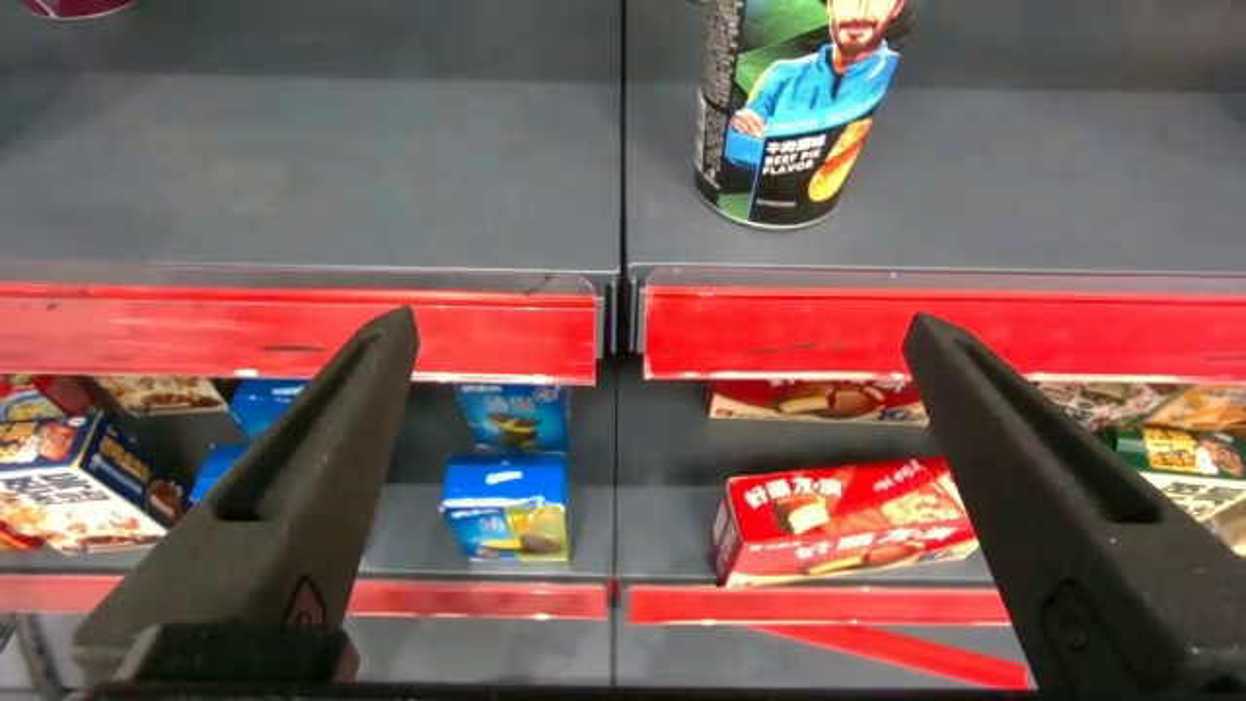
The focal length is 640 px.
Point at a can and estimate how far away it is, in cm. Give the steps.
Position in the image: (803, 55)
Edge pixels: (699, 108), (872, 116)
Apparent size = √((872 − 699)² + (116 − 108)²) = 173 px
Real size ≈ 6.6 cm
Distance = focal length × real size ÷ apparent size = 640 × 6.6 ÷ 173 = 24.4 cm
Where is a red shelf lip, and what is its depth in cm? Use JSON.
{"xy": [32, 592], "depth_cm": 58.1}
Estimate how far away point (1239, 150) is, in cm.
31.3
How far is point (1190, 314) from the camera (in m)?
0.26
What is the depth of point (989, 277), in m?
0.27
